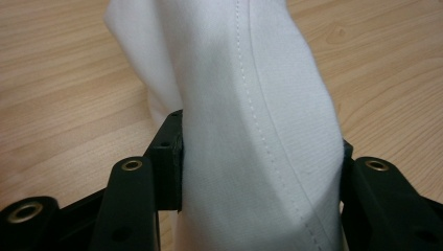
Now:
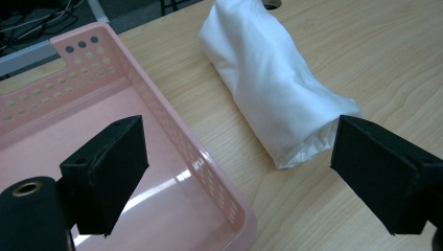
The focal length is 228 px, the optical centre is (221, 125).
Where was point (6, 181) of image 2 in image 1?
out of view
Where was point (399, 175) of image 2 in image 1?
on the gripper
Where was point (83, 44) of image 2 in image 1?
out of view
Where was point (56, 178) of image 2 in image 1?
out of view
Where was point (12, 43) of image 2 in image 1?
out of view
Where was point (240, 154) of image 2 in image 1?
out of view
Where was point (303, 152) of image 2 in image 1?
out of view
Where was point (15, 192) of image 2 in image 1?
on the gripper
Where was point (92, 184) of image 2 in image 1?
on the gripper
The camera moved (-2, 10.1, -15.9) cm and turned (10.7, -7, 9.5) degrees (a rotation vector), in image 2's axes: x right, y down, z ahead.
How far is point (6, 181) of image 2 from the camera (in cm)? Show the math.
In image 1: out of view, so can't triangulate
Depth ~ 25.2 cm
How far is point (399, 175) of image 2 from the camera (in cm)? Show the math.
In image 1: it moves with the camera, so can't triangulate
Depth ~ 6.5 cm
